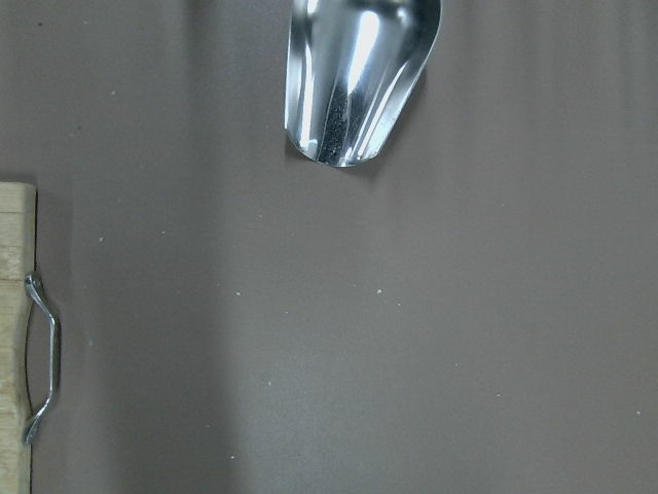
distance the metal scoop at column 360, row 83 and point column 232, row 384
(in centimetres)
23.0 centimetres
Point column 152, row 131 — depth? (in centimetres)
33.7 centimetres
Distance, point column 152, row 131 to point column 479, row 453? (in centimetres)
33.8 centimetres
